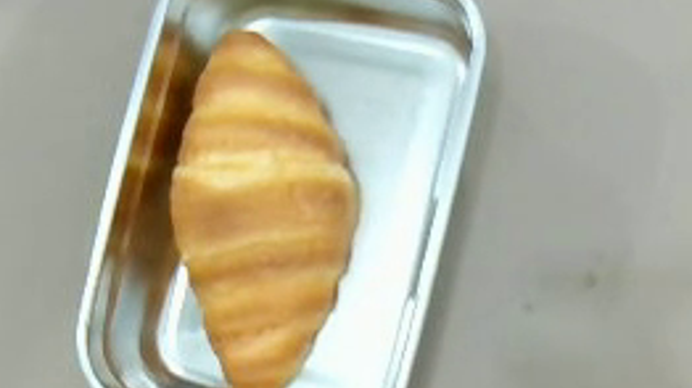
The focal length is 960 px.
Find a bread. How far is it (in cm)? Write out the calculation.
Position in the image: (265, 201)
Edge pixels: (222, 369), (297, 70)
Apparent size = √((297 − 222)² + (369 − 70)²) = 308 px
Actual size ≈ 12.1 cm
Distance = focal length × actual size / apparent size = 960 × 12.1 / 308 = 37.7 cm
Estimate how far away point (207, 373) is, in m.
0.40
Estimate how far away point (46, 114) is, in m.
0.43
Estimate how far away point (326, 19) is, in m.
0.39
